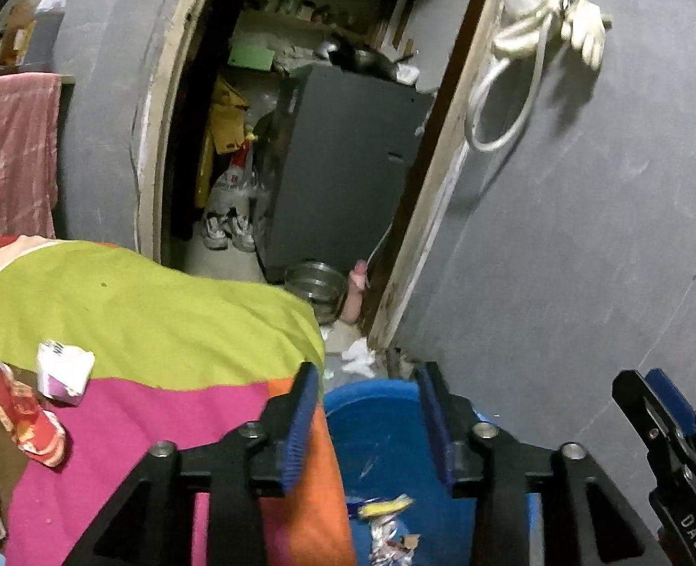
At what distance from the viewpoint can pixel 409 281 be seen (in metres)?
0.89

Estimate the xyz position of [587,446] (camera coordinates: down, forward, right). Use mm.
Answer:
(313, 398, 457)

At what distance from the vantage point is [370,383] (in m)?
0.35

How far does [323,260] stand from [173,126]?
74.5cm

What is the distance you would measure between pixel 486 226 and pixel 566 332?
0.35m

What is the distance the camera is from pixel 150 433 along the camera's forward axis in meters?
0.13

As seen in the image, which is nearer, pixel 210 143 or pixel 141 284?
pixel 141 284

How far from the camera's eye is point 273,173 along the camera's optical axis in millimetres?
1095

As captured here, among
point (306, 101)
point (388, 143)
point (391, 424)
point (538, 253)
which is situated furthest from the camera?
point (388, 143)

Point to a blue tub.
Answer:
[390,437]

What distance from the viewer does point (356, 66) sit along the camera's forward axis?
99.1 centimetres

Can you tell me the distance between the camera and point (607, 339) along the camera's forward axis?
40.8cm

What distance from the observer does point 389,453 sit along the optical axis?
1.301 ft

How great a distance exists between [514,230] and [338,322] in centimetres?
67.4

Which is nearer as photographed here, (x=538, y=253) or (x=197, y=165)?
(x=538, y=253)

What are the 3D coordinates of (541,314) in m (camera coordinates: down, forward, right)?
(0.066, 0.566, 0.413)

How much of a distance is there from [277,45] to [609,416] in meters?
2.08

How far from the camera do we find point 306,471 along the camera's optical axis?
13.7cm

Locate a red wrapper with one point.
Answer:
[22,412]
